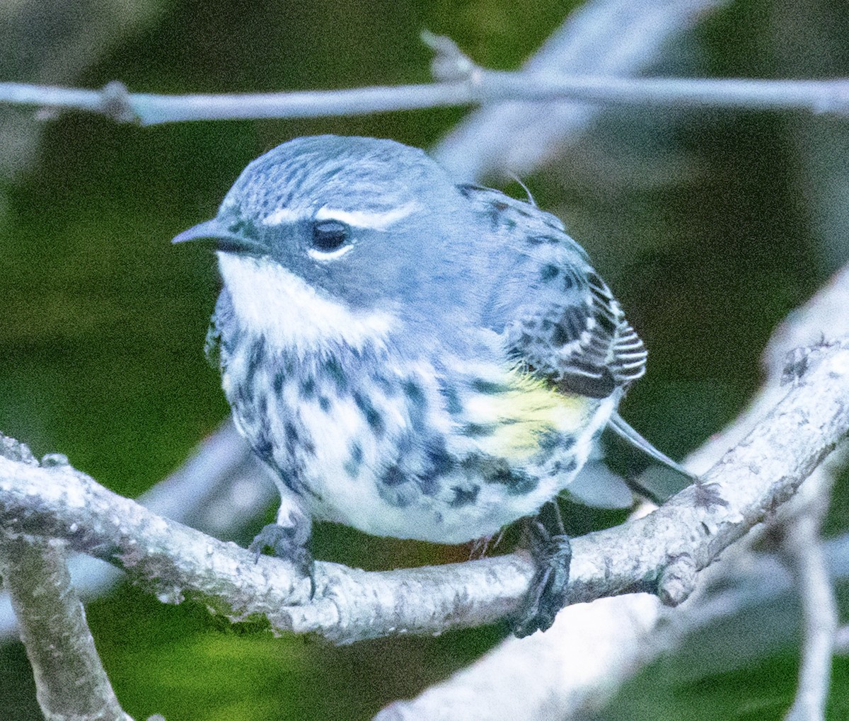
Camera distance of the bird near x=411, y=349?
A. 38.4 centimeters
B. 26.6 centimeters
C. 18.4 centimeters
C
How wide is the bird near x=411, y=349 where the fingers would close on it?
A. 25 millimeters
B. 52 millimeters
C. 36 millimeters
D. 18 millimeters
B
